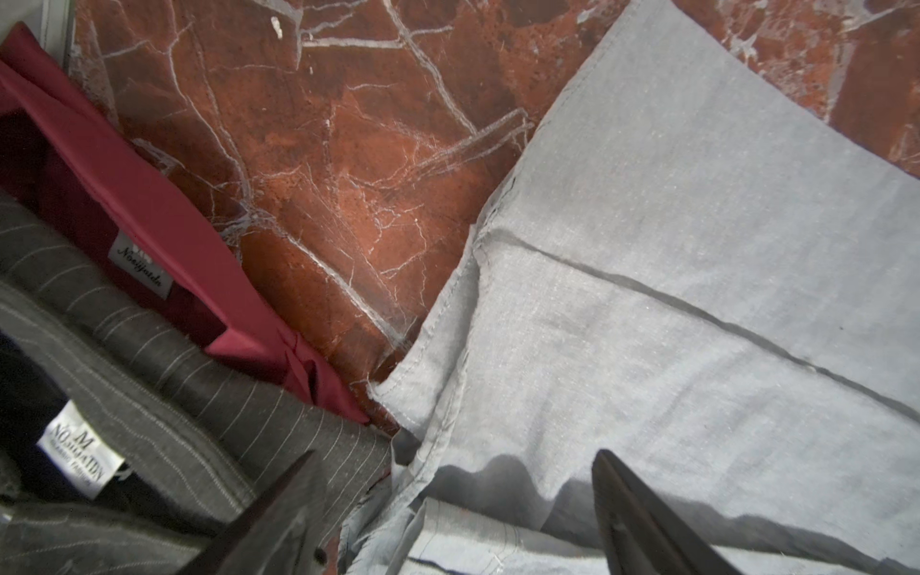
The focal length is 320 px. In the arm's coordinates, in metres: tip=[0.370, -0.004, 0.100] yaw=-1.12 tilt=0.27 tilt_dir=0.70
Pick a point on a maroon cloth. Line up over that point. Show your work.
Maroon cloth: at (231, 326)
Going straight down, the gripper lands at: (465, 354)
Gap right in the picture ≈ -0.096 m
Gap up in the picture ≈ 0.027 m
Picture right, in the arm's axes = (cos(yaw), sin(yaw)) = (cos(-1.12), sin(-1.12)) = (0.436, -0.900)
Picture up, in the arm's axes = (-sin(yaw), cos(yaw)) = (0.900, 0.436)
Move = gap right × picture right + gap up × picture up = -0.096 × (0.436, -0.900) + 0.027 × (0.900, 0.436) = (-0.018, 0.098) m
New position = tip + move = (0.370, -0.004) + (-0.018, 0.098) = (0.352, 0.094) m
Distance to move = √((-0.018)² + 0.098²) = 0.100 m
Lined up before the move (within 0.02 m)? 0.100 ≥ 0.02, so no
